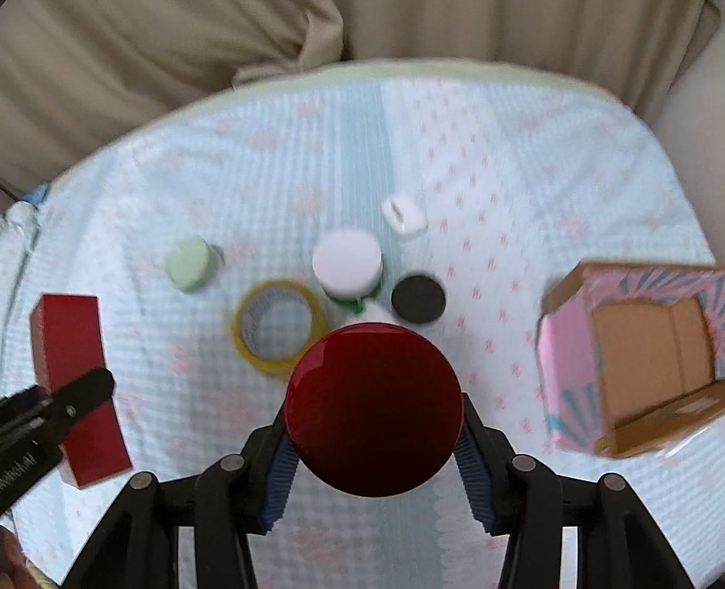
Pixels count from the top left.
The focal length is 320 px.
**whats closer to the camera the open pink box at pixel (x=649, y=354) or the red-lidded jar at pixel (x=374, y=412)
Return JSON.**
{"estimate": "red-lidded jar"}

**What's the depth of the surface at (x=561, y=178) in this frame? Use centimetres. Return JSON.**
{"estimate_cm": 37.3}

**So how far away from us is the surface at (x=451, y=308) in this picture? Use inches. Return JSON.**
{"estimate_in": 12.9}

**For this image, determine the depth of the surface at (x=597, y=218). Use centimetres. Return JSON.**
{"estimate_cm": 34.6}

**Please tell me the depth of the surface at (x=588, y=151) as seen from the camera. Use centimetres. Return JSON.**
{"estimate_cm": 38.7}

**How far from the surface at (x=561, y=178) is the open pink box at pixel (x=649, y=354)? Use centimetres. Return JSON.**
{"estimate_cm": 26.4}

